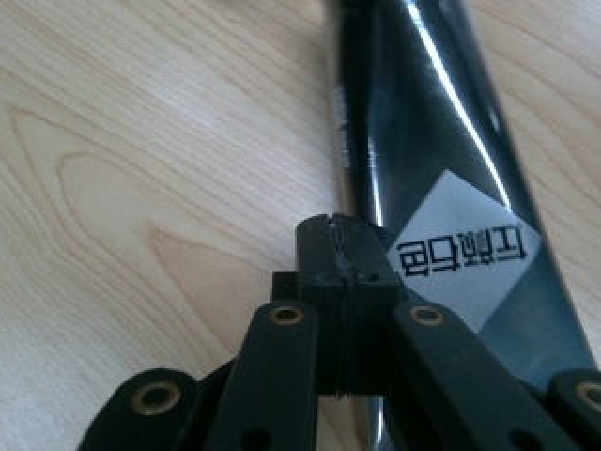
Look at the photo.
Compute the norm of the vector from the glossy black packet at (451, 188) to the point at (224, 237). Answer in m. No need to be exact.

Looks like 0.07 m.

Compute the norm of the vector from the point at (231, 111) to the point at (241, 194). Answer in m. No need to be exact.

Looks like 0.03 m.

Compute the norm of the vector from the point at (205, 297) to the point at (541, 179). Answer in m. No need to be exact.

Looks like 0.11 m.

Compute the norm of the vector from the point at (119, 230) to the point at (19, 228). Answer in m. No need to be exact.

Looks like 0.03 m.

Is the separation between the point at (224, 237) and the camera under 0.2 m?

yep

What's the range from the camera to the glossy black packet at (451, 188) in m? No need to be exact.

It's roughly 0.11 m from the lens.

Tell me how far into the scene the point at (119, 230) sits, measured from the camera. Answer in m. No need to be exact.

Looks like 0.13 m.

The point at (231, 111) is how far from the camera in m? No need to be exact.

Maybe 0.14 m.

